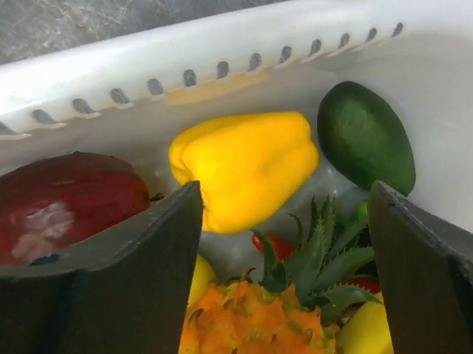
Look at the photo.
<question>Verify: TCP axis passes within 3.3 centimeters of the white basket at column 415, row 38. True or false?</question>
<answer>False.</answer>
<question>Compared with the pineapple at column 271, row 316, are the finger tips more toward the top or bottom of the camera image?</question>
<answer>Top.</answer>
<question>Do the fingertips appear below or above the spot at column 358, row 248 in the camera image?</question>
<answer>Above.</answer>
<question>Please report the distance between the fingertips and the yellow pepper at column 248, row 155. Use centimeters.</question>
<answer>7.4 centimeters.</answer>
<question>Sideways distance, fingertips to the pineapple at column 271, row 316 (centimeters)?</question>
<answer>0.7 centimeters left.</answer>
